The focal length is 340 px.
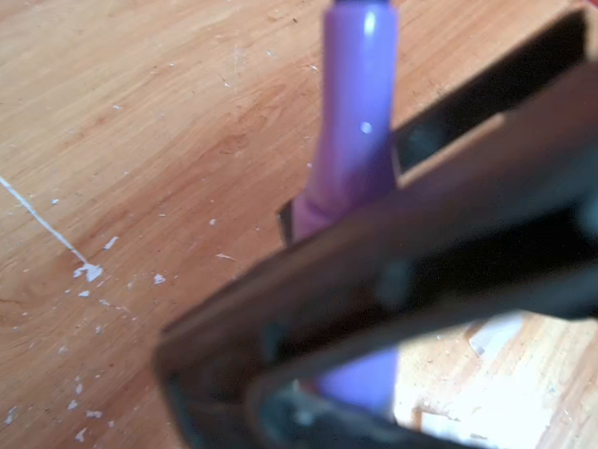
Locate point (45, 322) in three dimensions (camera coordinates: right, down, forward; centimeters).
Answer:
(-15.8, 5.8, 23.3)

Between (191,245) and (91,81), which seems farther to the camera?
(91,81)

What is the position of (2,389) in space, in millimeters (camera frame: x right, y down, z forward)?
(-172, 90, 220)

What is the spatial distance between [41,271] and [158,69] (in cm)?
17.4

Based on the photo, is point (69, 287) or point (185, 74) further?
point (185, 74)

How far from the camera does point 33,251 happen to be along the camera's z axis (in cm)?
25.0

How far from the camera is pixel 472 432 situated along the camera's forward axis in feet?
0.673

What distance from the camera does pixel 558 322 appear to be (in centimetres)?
22.8

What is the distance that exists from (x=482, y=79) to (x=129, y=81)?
1.006ft

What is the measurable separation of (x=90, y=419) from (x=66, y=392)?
0.072 ft

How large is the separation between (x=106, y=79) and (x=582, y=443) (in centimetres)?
43.4

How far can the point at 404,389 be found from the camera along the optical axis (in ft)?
0.704

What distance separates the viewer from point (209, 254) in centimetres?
24.9

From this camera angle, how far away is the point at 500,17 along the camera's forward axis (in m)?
0.341

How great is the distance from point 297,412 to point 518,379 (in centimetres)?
24.3

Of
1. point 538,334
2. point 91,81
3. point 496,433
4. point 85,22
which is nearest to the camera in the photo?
point 496,433

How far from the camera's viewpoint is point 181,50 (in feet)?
1.043

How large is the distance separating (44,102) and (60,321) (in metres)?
0.169

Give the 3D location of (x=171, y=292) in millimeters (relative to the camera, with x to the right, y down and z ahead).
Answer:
(-83, 42, 239)

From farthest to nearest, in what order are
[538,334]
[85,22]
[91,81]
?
1. [85,22]
2. [91,81]
3. [538,334]

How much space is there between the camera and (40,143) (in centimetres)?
28.1

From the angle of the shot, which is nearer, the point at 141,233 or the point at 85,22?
the point at 141,233

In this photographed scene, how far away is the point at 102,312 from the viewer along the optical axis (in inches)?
9.26
